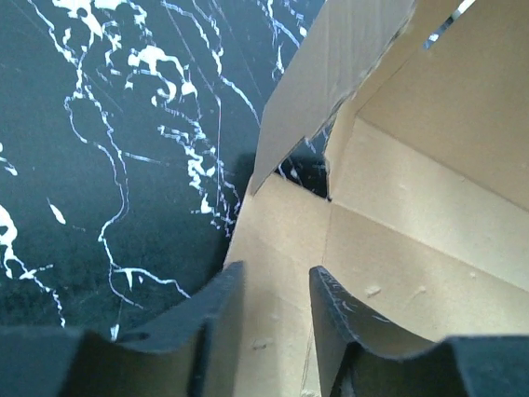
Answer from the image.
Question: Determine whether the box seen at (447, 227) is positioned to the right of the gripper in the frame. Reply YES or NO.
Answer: YES

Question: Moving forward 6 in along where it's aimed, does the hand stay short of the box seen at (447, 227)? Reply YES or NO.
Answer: NO

